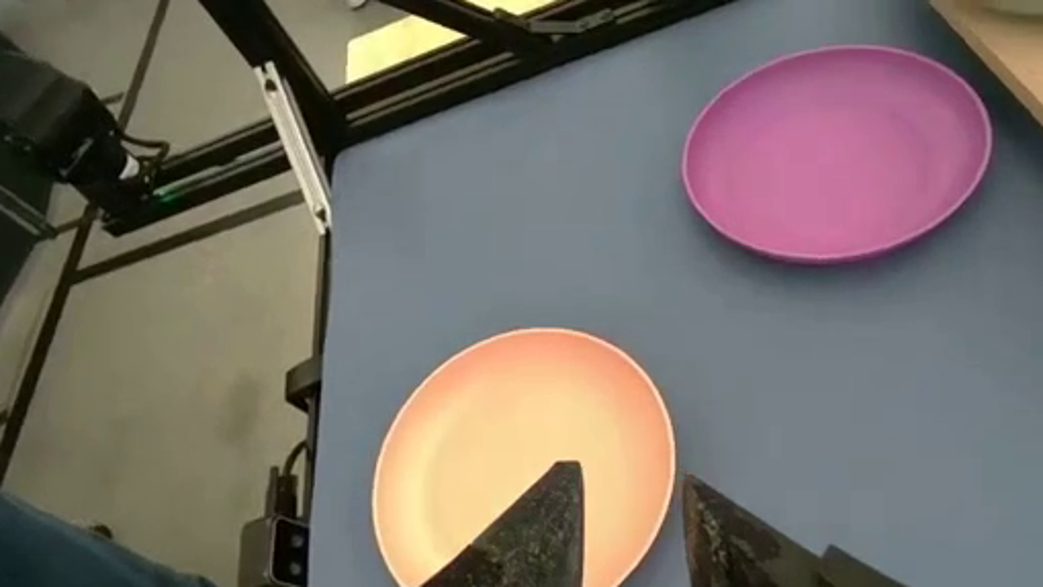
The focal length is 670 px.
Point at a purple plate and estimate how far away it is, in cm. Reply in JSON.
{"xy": [839, 144], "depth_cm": 46.5}
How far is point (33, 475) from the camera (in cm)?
185.1
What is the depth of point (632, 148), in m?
0.533
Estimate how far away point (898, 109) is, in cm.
46.0
